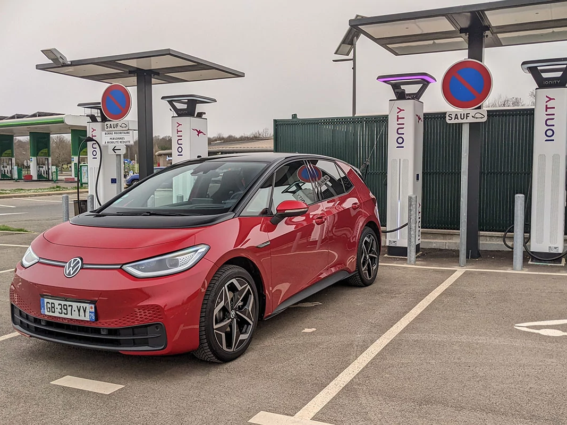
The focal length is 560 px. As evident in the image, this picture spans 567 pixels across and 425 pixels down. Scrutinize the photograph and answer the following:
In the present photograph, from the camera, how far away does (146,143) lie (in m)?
10.7

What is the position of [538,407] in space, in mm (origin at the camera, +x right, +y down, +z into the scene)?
(1561, 1194, 3432)

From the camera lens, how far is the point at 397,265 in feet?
27.3

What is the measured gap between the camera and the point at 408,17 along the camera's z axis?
7941 mm

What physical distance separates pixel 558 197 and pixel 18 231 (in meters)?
11.0

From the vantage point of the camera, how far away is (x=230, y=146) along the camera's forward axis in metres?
43.6

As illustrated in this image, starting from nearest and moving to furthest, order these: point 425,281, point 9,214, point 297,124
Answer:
point 425,281, point 297,124, point 9,214

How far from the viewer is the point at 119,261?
395 centimetres

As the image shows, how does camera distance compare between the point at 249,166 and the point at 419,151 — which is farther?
the point at 419,151

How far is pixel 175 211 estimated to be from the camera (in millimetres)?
4814

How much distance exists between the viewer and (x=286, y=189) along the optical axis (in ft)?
17.6

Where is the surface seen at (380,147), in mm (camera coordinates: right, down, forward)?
(1868, -1247, 10850)

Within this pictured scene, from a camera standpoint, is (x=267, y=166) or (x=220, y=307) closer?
(x=220, y=307)

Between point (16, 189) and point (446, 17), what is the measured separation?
31.3m

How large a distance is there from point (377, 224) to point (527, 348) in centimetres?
284

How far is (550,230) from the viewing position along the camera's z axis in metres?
8.21

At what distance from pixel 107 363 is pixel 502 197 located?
7.77 meters

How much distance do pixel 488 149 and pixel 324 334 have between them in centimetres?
633

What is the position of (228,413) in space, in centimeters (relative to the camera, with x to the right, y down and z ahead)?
(-33, 122, 342)

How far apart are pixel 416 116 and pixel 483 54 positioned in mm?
1351

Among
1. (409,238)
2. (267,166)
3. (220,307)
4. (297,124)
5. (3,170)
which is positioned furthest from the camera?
(3,170)

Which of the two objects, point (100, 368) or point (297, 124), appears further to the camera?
point (297, 124)

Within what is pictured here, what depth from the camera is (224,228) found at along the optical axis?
14.4ft
